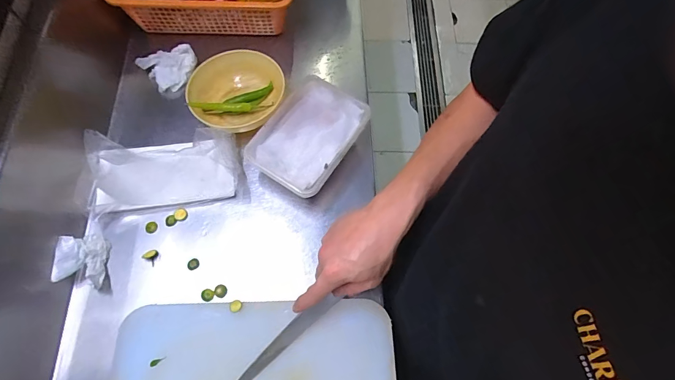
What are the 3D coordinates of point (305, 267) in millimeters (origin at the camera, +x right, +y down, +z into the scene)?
(-46, 112, 522)

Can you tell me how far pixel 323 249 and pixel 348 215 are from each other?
0.158 feet

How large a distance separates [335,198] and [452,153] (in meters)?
0.21

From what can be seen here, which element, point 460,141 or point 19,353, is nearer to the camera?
point 460,141

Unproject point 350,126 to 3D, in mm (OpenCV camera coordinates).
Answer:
(20, -95, 541)

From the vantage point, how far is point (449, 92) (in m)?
1.58

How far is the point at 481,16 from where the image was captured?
1.79m

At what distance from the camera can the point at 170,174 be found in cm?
48.8

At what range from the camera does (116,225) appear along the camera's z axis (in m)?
0.53

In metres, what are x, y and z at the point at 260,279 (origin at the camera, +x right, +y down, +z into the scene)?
(-0.110, 0.128, 0.513)

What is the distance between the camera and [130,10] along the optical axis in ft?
1.86

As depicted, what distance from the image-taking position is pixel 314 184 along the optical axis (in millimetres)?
503

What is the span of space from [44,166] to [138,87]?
207 millimetres

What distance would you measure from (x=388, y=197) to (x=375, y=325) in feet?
0.60

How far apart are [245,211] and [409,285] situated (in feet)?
0.88

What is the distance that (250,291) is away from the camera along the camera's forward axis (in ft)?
1.66

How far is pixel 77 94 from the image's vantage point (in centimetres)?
63.0

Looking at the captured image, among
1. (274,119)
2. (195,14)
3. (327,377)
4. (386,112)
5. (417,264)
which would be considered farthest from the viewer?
(386,112)

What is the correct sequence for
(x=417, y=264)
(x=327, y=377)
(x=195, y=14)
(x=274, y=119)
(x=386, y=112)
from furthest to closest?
1. (x=386, y=112)
2. (x=195, y=14)
3. (x=274, y=119)
4. (x=327, y=377)
5. (x=417, y=264)

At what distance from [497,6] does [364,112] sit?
1.74 metres

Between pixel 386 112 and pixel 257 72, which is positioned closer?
pixel 257 72

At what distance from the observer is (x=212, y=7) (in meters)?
0.56
